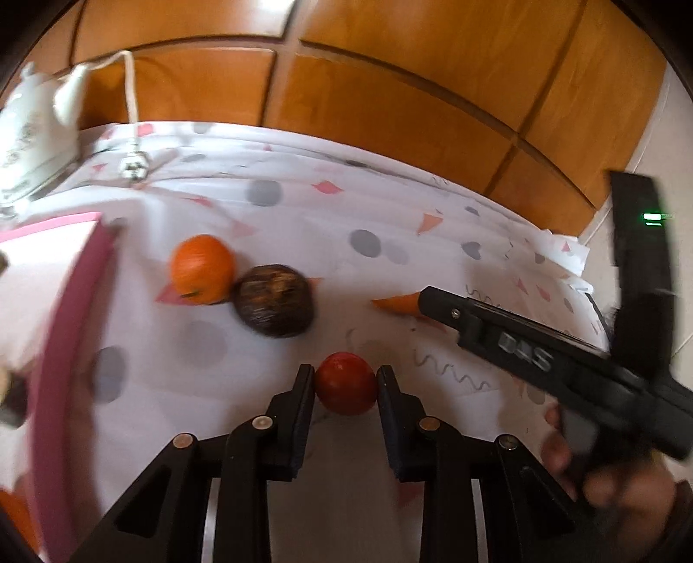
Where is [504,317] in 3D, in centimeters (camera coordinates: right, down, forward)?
(5.8, 0.6, 8.3)

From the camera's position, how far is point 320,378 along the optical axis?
10.7cm

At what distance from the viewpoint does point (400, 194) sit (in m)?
0.302

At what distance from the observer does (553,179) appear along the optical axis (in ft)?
1.195

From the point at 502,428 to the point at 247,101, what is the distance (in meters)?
0.440

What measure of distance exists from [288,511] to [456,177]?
0.462 meters

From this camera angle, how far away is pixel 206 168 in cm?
23.1

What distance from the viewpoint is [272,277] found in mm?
137

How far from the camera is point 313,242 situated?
8.09 inches

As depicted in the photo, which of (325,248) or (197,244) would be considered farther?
(325,248)

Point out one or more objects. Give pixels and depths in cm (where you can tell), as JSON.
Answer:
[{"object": "dark brown round fruit", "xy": [275, 301], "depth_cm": 13.2}, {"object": "pink-rimmed tray", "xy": [65, 329]}, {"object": "red tomato", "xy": [345, 390], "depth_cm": 10.3}, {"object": "orange", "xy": [202, 269], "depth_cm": 12.0}]

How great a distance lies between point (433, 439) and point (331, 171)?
301 millimetres

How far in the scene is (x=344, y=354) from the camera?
0.368 feet

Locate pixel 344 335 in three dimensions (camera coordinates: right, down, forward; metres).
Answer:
(0.001, 0.020, 0.161)

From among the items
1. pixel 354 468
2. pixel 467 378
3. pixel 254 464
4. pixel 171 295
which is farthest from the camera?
pixel 467 378

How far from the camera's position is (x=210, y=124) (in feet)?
0.802

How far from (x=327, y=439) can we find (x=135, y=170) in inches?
11.64

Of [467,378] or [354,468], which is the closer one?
[354,468]
